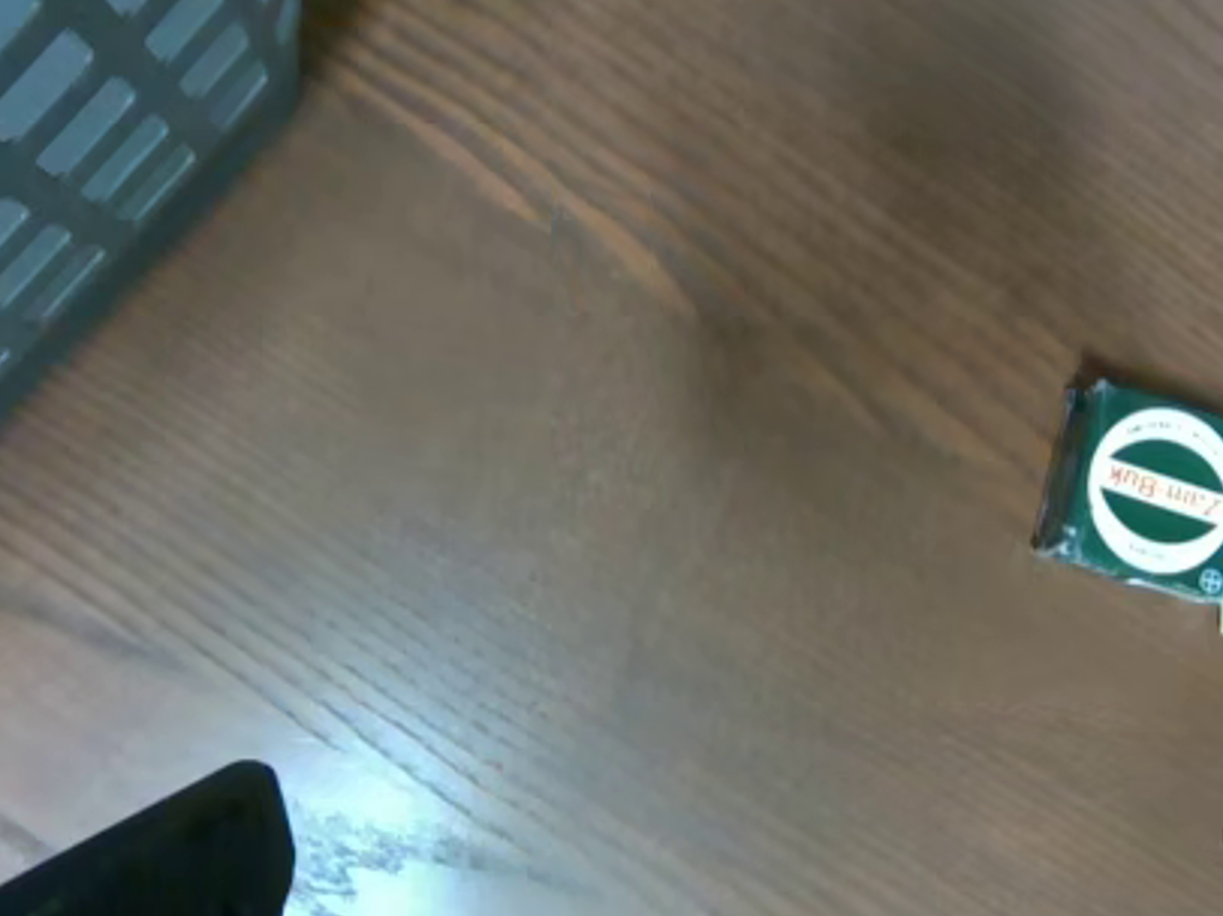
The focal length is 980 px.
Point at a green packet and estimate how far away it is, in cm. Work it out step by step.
Location: (1149, 477)
Edge pixels: (1124, 580), (1167, 401)
Apparent size = sqrt((1167 - 1124)^2 + (580 - 401)^2) = 184 px
Physical size ≈ 6.3 cm
Distance = focal length * physical size / apparent size = 980 * 6.3 / 184 = 33.6 cm
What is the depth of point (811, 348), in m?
0.343
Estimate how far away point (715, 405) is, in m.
0.337
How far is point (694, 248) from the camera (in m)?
0.340
